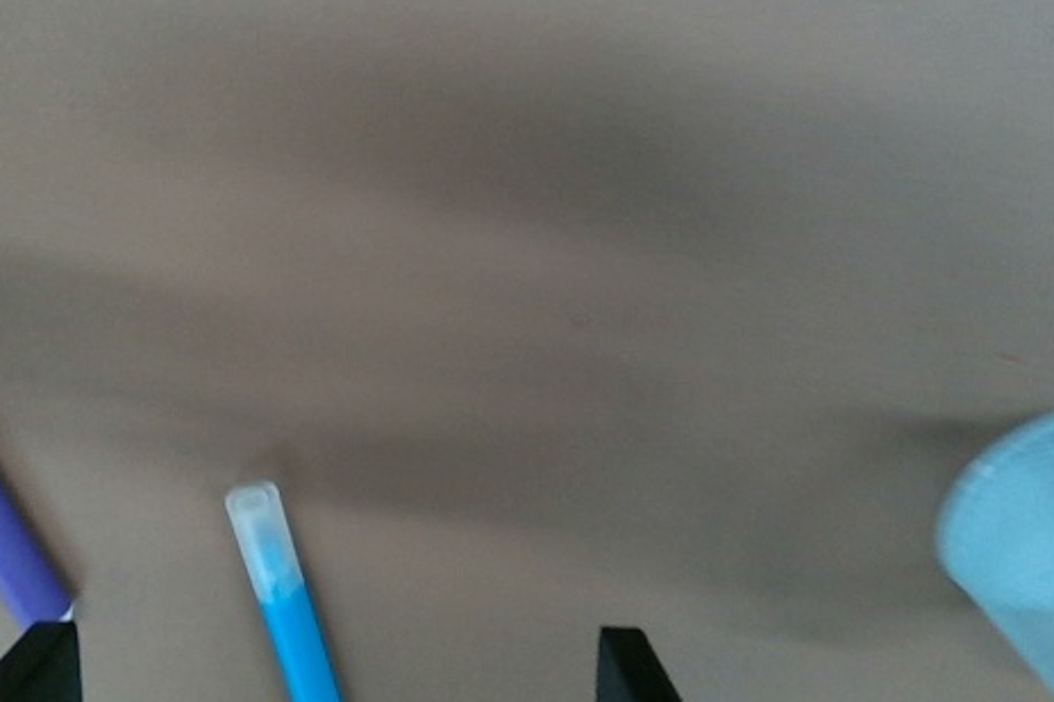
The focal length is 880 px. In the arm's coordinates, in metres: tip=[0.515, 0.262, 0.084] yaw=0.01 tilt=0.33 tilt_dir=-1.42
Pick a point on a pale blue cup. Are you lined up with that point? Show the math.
Pale blue cup: pixel (1034, 516)
Spot straight below the gripper: (348, 404)
Error right in the image ≈ 0.213 m
Error up in the image ≈ -0.048 m
Image right, in the arm's axes = (cos(yaw), sin(yaw)) = (cos(0.01), sin(0.01)) = (1.000, 0.010)
Image up, in the arm's axes = (-sin(yaw), cos(yaw)) = (-0.010, 1.000)
Move = error right * image right + error up * image up = 0.213 * (1.000, 0.010) + (-0.048) * (-0.010, 1.000) = (0.213, -0.046) m
Goal = tip + move = (0.515, 0.262) + (0.213, -0.046) = (0.728, 0.216) m
Length of the move = sqrt(0.213^2 + (-0.046)^2) = 0.218 m
Lined up (within 0.02 m)? 0.218 >= 0.02, so no
